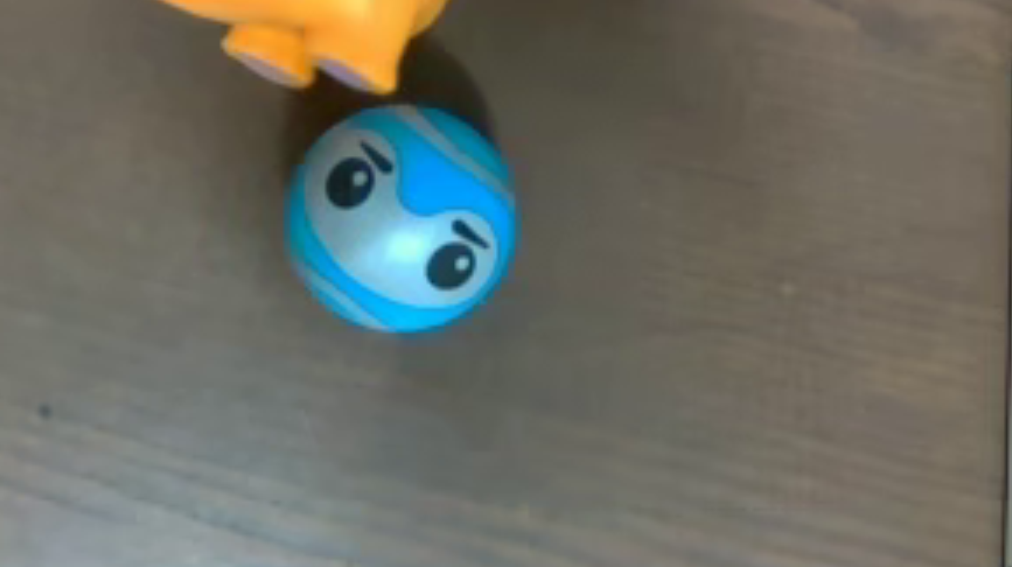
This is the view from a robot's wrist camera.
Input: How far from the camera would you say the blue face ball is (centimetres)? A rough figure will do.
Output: 27
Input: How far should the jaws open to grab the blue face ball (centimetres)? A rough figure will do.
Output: 5
